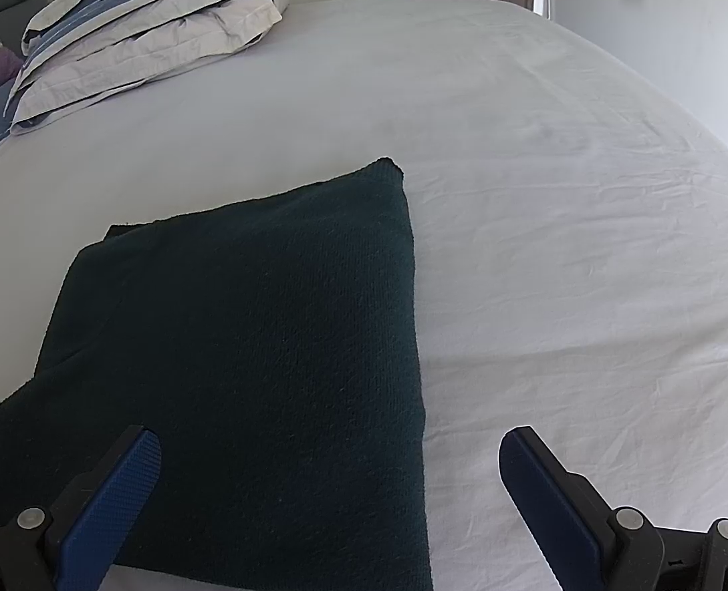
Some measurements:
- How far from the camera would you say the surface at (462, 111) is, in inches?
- Close to 20.2 inches.
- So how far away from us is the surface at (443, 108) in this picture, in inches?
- Approximately 20.6 inches.
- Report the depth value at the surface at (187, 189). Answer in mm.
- The surface at (187, 189) sits about 428 millimeters away.
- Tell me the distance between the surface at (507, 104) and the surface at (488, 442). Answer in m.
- 0.485 meters or so.
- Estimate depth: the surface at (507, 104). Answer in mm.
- About 532 millimeters from the camera.
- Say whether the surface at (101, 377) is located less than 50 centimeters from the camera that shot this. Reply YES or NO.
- YES.
